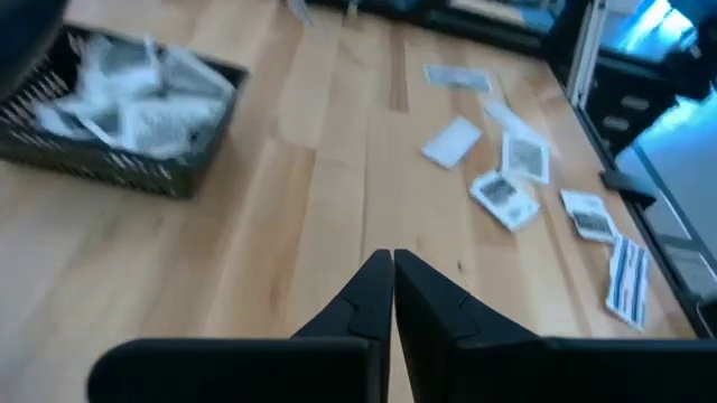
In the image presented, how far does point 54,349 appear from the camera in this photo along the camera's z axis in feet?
0.608

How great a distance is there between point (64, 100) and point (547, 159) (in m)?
0.443

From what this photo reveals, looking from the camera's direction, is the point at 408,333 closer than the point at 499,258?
Yes

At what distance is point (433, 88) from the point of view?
0.429 meters

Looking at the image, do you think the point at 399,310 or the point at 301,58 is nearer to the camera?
the point at 399,310

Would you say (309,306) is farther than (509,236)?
No

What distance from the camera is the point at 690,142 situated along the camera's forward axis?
2.364m

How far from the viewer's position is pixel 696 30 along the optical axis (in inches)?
21.50

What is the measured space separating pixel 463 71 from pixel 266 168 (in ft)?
1.024

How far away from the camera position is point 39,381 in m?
0.176

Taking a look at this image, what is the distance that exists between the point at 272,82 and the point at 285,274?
0.217 m

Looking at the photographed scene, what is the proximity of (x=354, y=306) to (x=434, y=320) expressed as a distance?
15 mm

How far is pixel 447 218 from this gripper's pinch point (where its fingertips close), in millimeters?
203

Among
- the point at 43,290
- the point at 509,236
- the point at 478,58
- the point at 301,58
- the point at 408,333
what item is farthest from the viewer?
the point at 478,58

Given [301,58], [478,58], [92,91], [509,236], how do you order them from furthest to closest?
[478,58] > [301,58] > [509,236] > [92,91]

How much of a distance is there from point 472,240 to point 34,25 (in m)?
0.361

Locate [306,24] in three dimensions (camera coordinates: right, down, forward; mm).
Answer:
(-69, -230, 458)

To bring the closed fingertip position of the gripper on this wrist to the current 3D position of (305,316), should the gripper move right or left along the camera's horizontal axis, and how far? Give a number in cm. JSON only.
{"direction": "left", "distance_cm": 4.5}

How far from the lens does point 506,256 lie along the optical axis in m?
0.291

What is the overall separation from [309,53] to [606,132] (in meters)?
0.534

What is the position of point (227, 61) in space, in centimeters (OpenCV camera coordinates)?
(-13.8, -14.9, 37.4)

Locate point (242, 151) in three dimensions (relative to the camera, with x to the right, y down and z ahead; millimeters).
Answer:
(-98, -44, 298)

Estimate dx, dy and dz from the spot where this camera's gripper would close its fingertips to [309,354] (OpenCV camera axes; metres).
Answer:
(-0.015, -0.005, -0.075)

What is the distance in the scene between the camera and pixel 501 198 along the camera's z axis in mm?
329

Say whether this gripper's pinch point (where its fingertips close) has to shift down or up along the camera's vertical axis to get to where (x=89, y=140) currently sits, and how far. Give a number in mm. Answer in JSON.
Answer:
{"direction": "up", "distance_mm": 57}

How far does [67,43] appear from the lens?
0.890 feet

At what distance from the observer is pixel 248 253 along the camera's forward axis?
0.798ft
